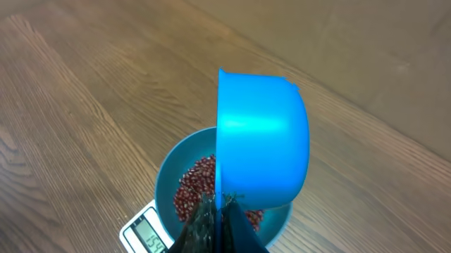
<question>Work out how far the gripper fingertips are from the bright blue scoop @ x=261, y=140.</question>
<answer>approximately 3.5 cm</answer>
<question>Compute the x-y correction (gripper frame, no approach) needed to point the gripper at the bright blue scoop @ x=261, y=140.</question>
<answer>1.7 cm to the right and 2.1 cm up</answer>
